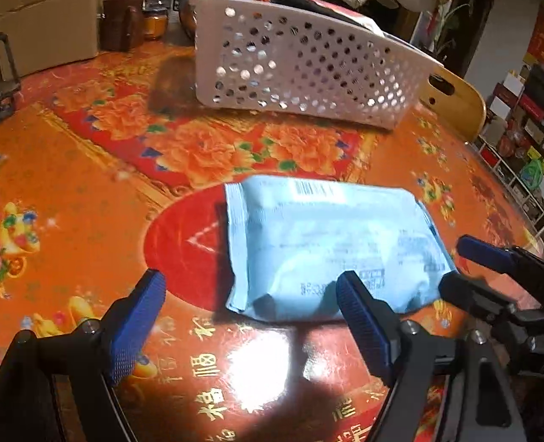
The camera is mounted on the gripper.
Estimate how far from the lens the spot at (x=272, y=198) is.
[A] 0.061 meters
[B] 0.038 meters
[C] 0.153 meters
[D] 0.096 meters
C
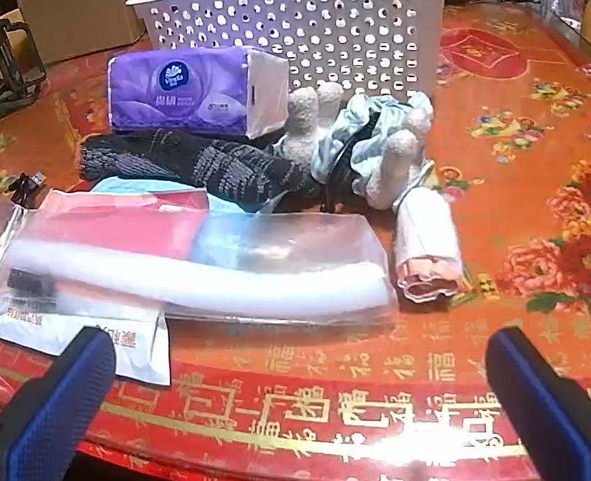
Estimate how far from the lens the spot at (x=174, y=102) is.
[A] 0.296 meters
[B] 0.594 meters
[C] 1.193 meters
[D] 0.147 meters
A
